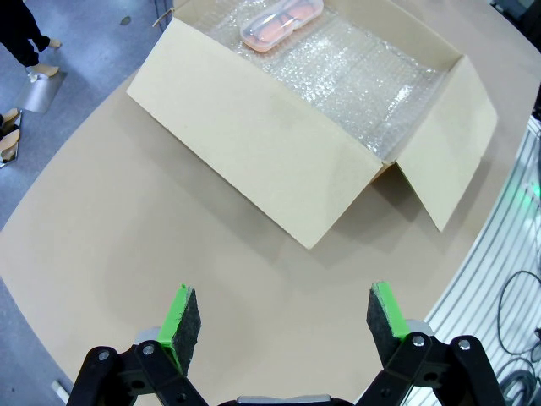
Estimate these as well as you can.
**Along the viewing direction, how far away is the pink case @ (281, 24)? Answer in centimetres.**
43.4 cm.

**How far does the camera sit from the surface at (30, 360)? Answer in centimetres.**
116.5 cm.

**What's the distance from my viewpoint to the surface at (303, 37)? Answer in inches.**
17.6 in.

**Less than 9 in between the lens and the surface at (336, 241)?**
No.

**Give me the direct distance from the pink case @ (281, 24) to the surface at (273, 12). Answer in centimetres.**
2.8 cm.

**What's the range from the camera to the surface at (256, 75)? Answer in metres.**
0.336 m.

